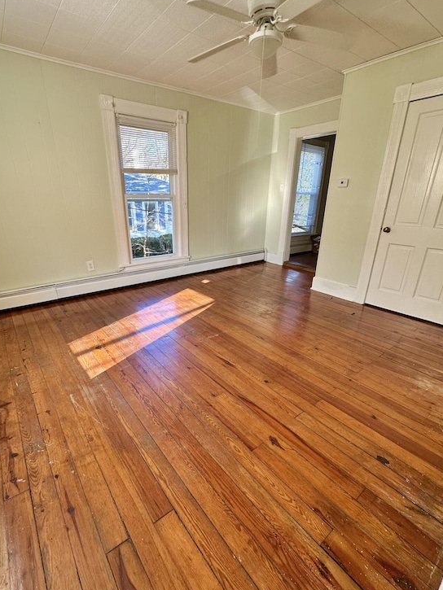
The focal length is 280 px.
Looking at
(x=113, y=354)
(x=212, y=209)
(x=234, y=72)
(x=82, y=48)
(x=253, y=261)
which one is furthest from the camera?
(x=253, y=261)

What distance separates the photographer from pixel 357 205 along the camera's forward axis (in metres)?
3.53

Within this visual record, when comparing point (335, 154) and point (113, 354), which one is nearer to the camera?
point (113, 354)

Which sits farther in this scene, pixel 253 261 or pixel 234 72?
pixel 253 261

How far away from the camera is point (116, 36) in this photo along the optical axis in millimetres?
2571

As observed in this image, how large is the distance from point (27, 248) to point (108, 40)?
220 centimetres

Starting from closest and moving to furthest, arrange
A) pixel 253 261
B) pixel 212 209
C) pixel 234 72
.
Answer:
pixel 234 72 → pixel 212 209 → pixel 253 261

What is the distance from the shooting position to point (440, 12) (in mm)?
2338

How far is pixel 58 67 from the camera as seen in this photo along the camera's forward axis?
2957 millimetres

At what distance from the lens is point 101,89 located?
3.25 meters

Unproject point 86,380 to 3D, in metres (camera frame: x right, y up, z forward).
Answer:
(-1.00, -0.64, 1.97)

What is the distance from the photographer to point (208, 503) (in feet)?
3.92

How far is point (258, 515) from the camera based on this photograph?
3.79 feet

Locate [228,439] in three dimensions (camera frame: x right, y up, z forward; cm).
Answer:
(4, -82, 153)

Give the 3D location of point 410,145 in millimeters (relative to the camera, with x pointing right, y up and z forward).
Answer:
(1951, 1543, 3070)

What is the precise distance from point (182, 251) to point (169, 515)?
3.70 m

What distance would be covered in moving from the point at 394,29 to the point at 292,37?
849mm

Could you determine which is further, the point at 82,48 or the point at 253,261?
the point at 253,261

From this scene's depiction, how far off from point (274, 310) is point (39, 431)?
255cm

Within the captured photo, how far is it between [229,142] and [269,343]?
3.47 metres

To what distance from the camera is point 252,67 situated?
320 centimetres

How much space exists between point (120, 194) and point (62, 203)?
0.71 meters

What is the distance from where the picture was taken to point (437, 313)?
3087mm
